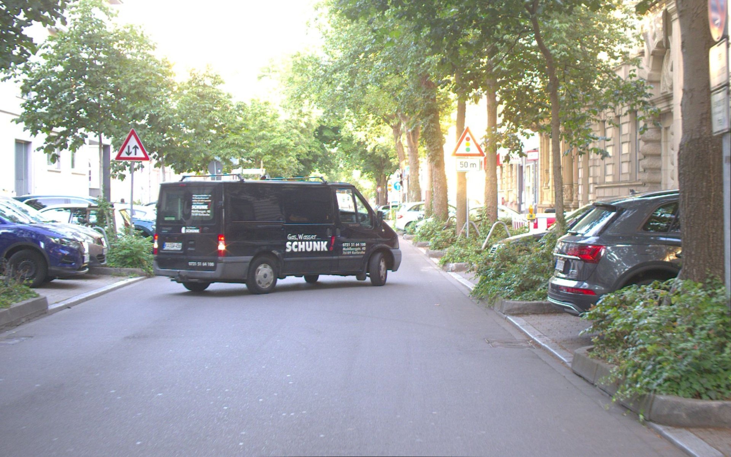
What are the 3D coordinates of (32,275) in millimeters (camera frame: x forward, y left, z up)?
(19046, 4829, -750)

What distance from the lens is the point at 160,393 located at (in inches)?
425

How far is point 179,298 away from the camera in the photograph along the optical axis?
21922 millimetres

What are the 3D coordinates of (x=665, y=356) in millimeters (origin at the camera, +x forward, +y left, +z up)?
(9554, -2213, -966)

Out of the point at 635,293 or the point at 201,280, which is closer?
the point at 635,293

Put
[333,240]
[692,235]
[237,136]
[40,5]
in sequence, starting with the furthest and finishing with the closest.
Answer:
[237,136]
[333,240]
[40,5]
[692,235]

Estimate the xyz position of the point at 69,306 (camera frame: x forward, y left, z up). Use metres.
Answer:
(19.97, 4.49, -1.26)

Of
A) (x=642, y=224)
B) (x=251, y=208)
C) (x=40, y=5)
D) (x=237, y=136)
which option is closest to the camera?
(x=642, y=224)

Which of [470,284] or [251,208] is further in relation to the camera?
[470,284]

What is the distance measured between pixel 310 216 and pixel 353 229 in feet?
3.78

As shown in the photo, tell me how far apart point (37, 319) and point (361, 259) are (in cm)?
750

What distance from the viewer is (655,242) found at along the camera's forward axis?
13.4 meters

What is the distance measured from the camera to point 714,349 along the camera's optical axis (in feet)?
35.1

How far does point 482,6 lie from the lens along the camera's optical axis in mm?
18148

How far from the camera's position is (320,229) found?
75.3 feet

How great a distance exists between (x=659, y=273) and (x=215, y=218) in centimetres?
1055

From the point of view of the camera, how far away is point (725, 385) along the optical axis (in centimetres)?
918

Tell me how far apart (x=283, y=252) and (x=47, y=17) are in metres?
7.63

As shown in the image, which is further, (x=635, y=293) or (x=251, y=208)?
(x=251, y=208)

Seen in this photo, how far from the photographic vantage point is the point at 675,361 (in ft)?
31.2

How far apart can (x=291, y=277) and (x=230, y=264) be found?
1.59 m

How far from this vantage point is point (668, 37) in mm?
36093

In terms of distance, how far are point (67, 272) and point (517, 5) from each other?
9100mm
